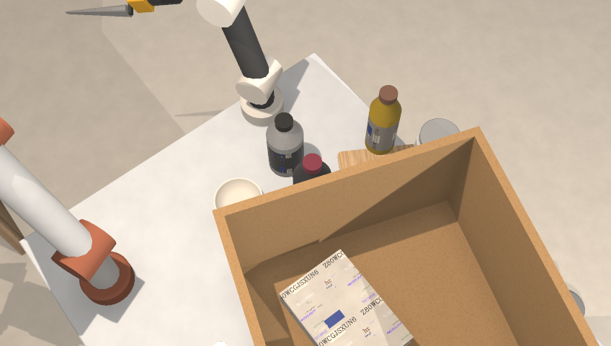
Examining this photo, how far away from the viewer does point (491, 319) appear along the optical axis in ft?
3.466

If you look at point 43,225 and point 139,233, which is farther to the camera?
point 139,233

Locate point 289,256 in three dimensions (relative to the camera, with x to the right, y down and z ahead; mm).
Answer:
(-27, 139, 1106)

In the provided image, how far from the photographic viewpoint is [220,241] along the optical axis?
1125mm

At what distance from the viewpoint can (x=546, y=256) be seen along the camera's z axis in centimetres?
87.5

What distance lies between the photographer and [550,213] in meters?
2.088

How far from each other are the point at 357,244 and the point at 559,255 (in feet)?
3.747

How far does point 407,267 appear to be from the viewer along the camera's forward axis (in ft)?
3.598

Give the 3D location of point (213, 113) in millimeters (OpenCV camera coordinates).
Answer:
(-310, -201, 2262)

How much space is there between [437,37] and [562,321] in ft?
5.524

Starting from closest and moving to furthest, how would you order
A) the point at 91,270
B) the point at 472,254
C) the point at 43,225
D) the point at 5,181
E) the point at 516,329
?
the point at 5,181
the point at 43,225
the point at 91,270
the point at 516,329
the point at 472,254

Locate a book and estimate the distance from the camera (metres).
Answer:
[342, 308], 1.031 metres

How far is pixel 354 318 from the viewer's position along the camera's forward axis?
102.3cm

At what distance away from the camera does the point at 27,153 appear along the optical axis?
2.195 metres

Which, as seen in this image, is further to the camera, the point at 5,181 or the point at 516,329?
the point at 516,329

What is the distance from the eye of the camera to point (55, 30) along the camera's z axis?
2.429m

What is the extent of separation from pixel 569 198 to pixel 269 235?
1.407 meters

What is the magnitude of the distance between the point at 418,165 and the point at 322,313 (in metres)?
0.271
